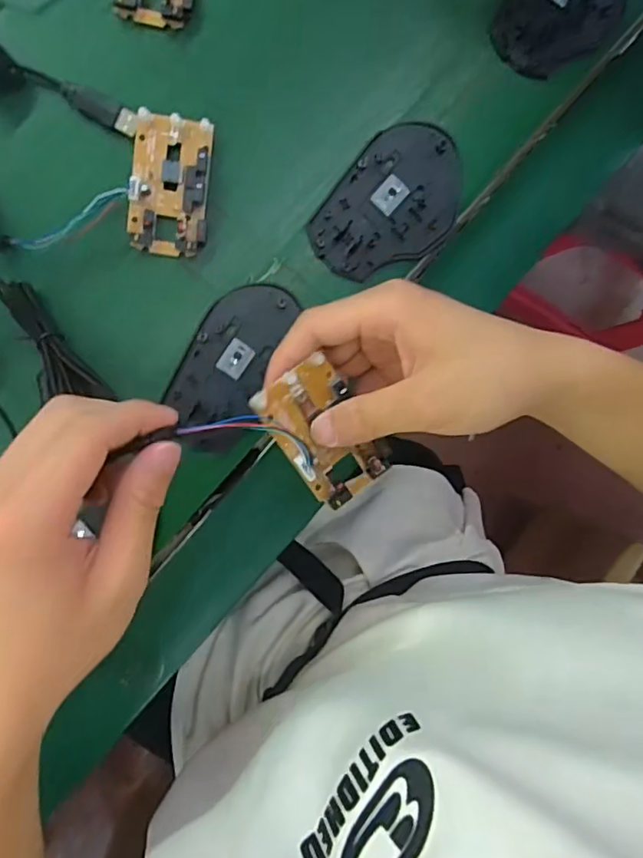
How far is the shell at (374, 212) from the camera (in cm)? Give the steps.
Opposite edges: (448, 134), (338, 276)
Real span ≈ 11.6 cm
Span in pixels = √((448 - 338)² + (276 - 134)²) = 180 px
Focal length ≈ 580 px
Depth = focal length × real span / span in pixels = 580 × 11.6 / 180 = 37.4 cm
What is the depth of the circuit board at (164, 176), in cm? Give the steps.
Opposite edges: (175, 114), (163, 257)
Real span ≈ 8.6 cm
Span in pixels = √((175 - 163)² + (257 - 114)²) = 144 px
Depth = focal length × real span / span in pixels = 580 × 8.6 / 144 = 34.6 cm
